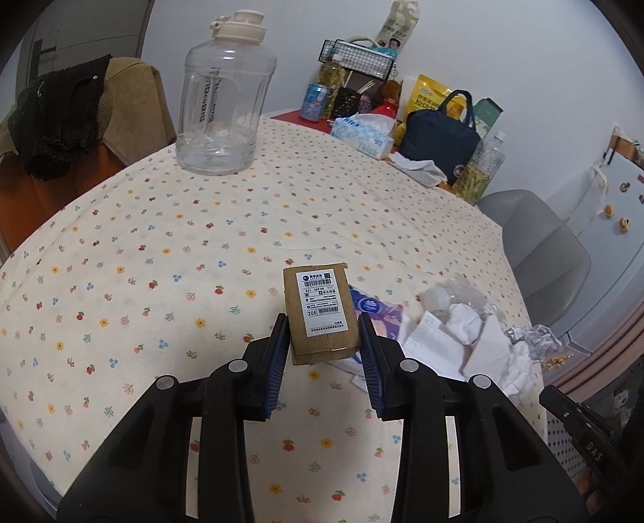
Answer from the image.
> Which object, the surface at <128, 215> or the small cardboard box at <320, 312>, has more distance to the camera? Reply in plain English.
Looking at the surface at <128, 215> and the small cardboard box at <320, 312>, the one further back is the surface at <128, 215>.
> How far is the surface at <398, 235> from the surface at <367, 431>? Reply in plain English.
Measured in 3D, the distance from the surface at <398, 235> to the surface at <367, 431> is 252 mm.
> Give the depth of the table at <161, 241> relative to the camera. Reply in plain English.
The table at <161, 241> is at a depth of 195 mm.
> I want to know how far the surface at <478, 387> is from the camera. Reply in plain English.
The camera is separated from the surface at <478, 387> by 61 mm.
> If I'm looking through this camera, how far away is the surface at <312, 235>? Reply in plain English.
Relative to the camera, the surface at <312, 235> sits at a depth of 268 mm.
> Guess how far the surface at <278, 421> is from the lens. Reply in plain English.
The range from the camera to the surface at <278, 421> is 129 mm.
